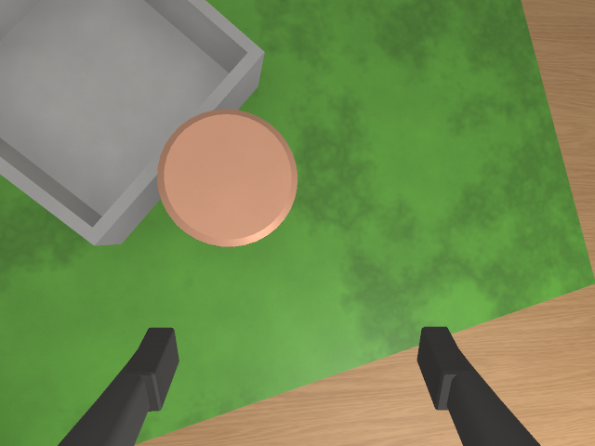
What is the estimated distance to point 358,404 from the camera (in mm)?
332

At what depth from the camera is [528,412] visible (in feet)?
1.174

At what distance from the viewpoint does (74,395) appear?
295 mm

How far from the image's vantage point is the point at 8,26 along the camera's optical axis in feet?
0.951

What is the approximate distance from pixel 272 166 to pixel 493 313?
25.7 centimetres

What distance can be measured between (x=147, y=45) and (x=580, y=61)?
389 millimetres

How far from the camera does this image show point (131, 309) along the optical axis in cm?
30.4

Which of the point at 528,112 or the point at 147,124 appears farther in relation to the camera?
the point at 528,112

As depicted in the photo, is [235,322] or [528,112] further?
[528,112]

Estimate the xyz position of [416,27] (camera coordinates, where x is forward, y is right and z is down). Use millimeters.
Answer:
(352, 104, -171)

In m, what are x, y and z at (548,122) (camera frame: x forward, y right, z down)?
(0.371, 0.232, -0.093)

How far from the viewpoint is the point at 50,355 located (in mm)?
294

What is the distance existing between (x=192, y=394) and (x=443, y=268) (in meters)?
0.230

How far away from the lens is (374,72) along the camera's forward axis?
1.128 ft

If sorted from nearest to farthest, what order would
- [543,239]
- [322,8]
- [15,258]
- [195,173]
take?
[195,173]
[15,258]
[322,8]
[543,239]

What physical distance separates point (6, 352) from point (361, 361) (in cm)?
26.6

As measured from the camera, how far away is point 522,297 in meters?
0.360
